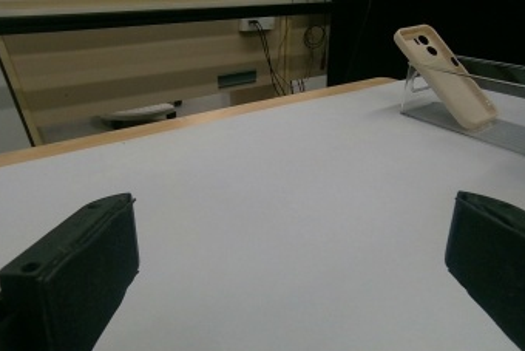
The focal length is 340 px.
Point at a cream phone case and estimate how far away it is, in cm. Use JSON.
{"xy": [423, 48], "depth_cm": 48.3}
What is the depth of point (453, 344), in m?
0.179
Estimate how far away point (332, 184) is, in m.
0.322
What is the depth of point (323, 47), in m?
1.780
